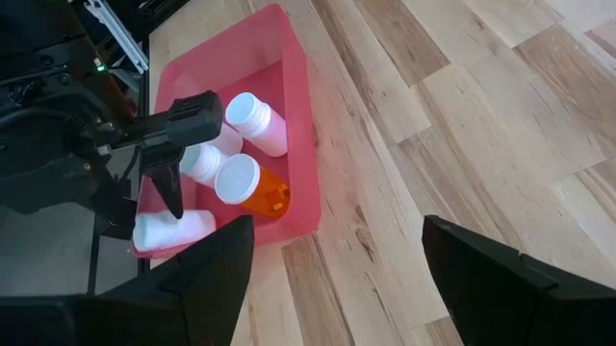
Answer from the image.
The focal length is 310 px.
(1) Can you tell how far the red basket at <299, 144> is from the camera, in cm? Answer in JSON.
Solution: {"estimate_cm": 28.3}
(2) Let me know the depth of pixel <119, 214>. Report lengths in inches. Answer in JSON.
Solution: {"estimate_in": 10.9}
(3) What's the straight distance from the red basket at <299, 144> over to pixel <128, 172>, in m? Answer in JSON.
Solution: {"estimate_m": 0.295}
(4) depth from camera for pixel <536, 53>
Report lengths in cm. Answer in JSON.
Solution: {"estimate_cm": 25.7}
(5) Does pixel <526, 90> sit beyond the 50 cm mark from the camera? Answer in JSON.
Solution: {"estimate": false}
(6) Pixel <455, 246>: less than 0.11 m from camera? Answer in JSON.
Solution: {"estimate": true}
